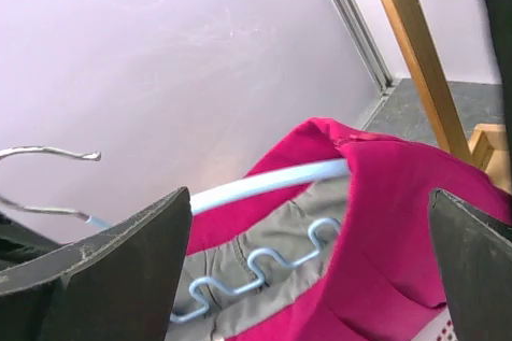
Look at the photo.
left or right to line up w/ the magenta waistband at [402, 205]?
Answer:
Right
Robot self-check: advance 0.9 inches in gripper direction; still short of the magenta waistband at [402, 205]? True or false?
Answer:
True
